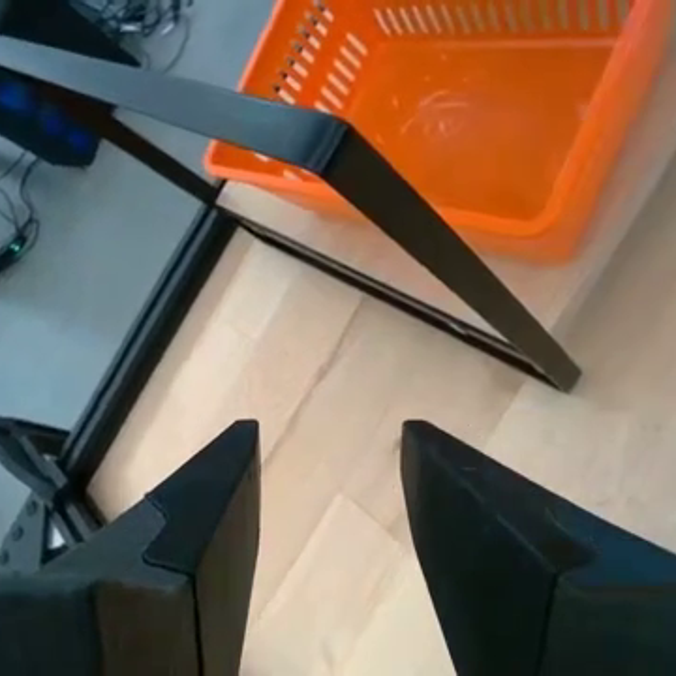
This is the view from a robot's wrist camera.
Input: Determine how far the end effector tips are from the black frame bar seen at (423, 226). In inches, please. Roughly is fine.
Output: 2 inches
